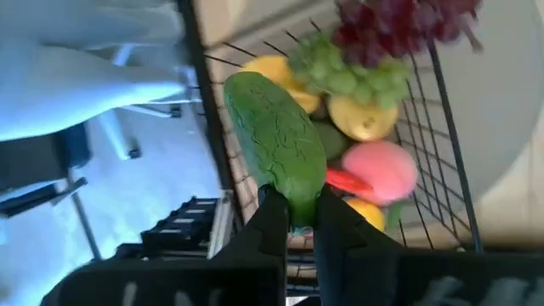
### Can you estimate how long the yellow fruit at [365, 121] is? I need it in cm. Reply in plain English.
I'd say 6.7 cm.

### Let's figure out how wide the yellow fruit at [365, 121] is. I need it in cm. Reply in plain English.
About 3.5 cm across.

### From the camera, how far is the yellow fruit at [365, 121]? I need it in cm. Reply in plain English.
I'd estimate 26.6 cm.

